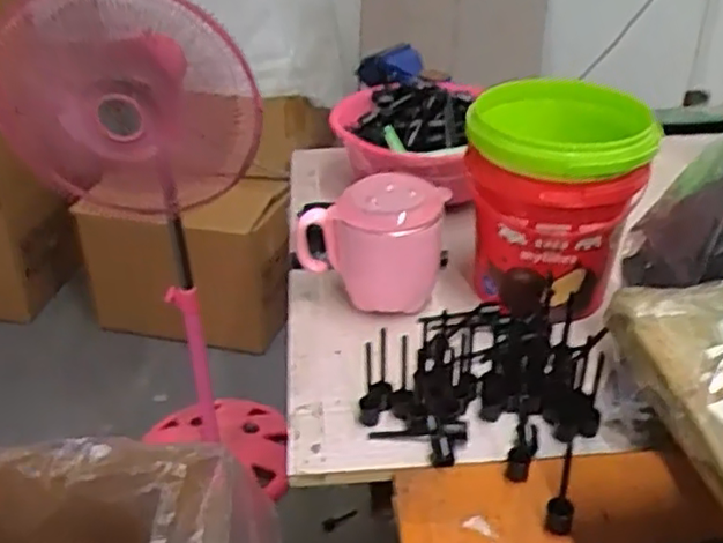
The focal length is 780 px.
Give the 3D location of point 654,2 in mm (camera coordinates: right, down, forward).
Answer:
(557, -510, 1469)

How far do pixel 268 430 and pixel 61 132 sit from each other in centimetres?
68.0

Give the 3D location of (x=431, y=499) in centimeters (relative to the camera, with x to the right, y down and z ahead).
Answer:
(4.1, 13.3, 45.7)

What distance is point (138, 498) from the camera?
0.846 m

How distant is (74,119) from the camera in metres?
1.059

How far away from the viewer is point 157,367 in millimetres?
1812

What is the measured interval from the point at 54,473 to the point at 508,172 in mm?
608

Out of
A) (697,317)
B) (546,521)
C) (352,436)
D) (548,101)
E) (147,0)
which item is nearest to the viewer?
(697,317)

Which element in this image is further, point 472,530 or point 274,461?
point 274,461

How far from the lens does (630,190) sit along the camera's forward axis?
541 mm

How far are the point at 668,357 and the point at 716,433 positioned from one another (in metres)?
0.046

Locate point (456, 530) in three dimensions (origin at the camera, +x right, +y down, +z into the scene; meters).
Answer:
(0.053, 0.145, 0.437)

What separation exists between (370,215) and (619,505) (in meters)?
0.256

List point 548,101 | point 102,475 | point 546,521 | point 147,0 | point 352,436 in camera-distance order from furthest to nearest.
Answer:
point 147,0 > point 102,475 > point 548,101 > point 352,436 > point 546,521

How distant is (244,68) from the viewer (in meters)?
1.006

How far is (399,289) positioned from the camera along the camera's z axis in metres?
0.607

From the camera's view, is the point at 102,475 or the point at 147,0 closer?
the point at 102,475

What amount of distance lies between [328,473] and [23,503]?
55.4 centimetres

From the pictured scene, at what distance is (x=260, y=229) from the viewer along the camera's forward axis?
1618 millimetres

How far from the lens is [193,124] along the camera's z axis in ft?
3.660

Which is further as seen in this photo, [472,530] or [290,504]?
[290,504]

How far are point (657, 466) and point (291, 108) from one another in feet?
4.376

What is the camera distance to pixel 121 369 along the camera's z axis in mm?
1847
